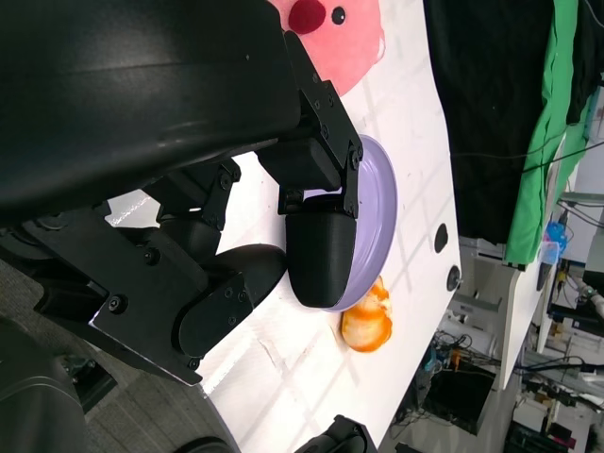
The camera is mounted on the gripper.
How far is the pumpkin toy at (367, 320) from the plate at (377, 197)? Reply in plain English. Somewhere around 6.0 in.
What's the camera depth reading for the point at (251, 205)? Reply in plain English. Close to 12.8 in.
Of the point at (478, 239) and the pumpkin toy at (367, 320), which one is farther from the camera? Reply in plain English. the point at (478, 239)
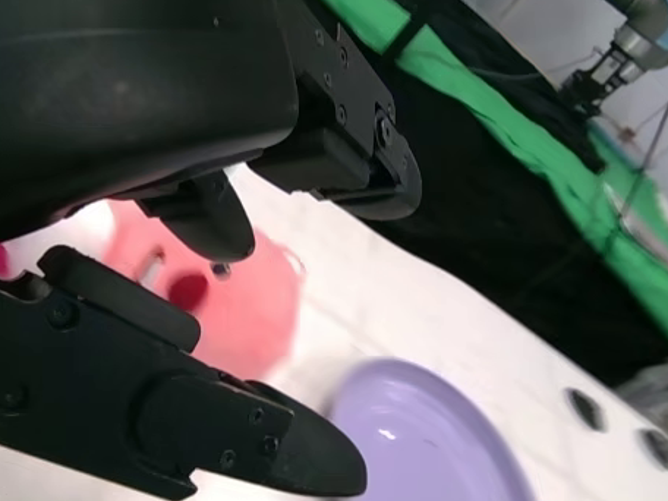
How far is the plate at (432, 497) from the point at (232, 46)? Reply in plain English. Somewhere around 15.7 in.
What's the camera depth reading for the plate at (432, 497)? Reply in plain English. Close to 16.1 in.
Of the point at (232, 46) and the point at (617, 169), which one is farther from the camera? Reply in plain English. the point at (617, 169)
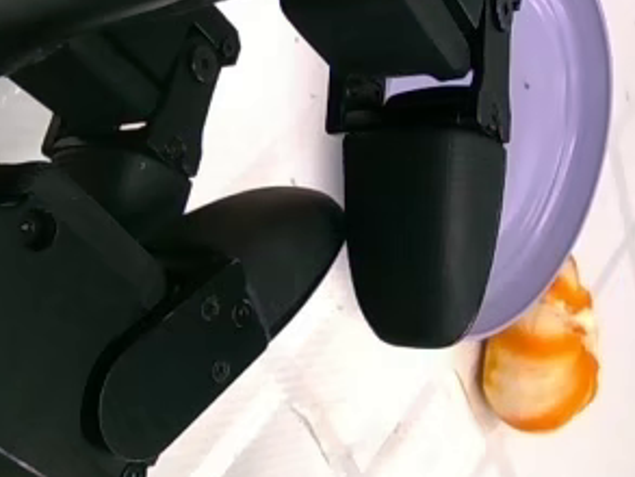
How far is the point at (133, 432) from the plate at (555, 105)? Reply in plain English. Somewhere around 15.8 in.
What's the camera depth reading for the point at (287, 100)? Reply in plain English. Close to 13.0 in.
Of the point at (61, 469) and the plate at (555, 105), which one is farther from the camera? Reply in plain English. the plate at (555, 105)
